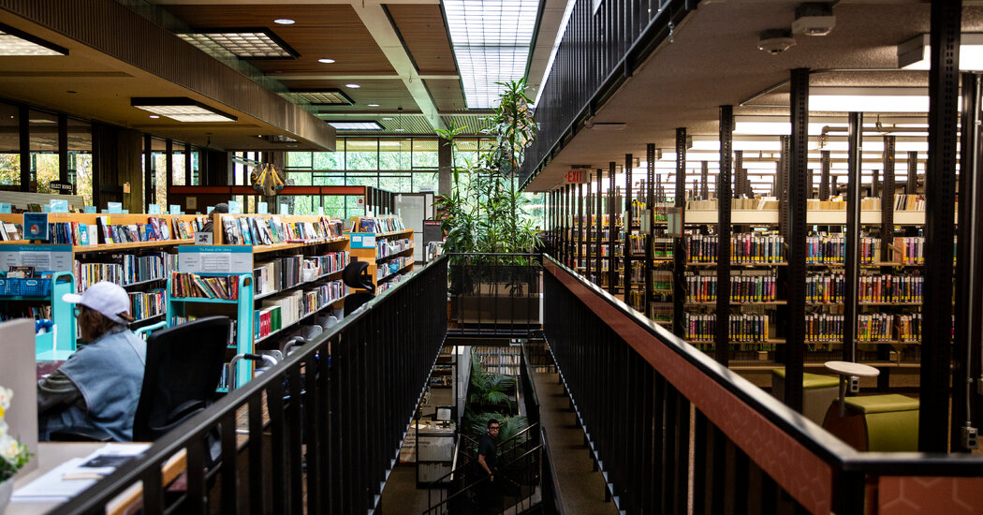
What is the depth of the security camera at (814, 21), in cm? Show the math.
Edge pixels: (792, 22), (835, 22)
Real size ≈ 19.7 cm
Size in the image = 835 − 792 = 43 px
Focal length ≈ 660 px
Distance = focal length × real size ÷ size in the image = 660 × 19.7 ÷ 43 = 302.4 cm
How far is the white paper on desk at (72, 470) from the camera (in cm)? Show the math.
Edge pixels: (12, 499), (148, 444)
Real size ≈ 37.2 cm
Size in the image = √((148 − 12)² + (499 − 444)²) = 147 px
Distance = focal length × real size ÷ size in the image = 660 × 37.2 ÷ 147 = 167.0 cm
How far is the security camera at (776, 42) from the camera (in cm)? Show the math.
Edge pixels: (758, 41), (795, 41)
Real size ≈ 19.6 cm
Size in the image = 795 − 758 = 37 px
Distance = focal length × real size ÷ size in the image = 660 × 19.6 ÷ 37 = 349.6 cm
